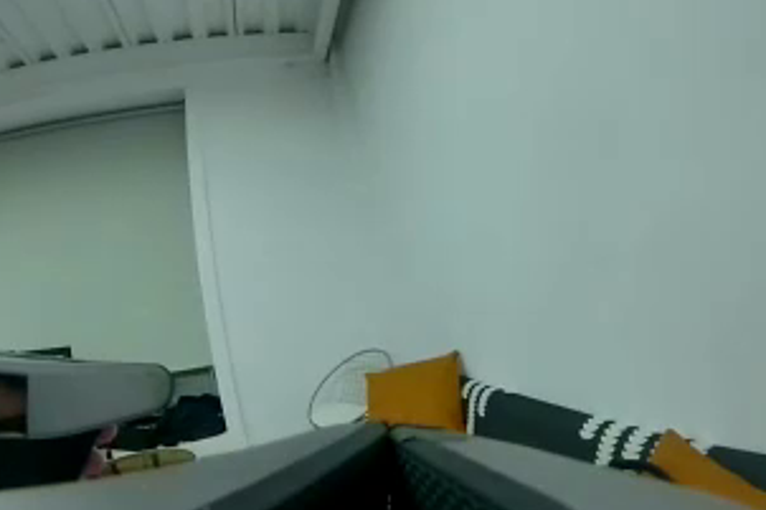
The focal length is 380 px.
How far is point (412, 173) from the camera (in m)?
1.63
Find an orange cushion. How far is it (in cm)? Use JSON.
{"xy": [417, 392], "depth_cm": 136.4}
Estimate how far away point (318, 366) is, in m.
2.14
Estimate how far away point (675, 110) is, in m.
0.55
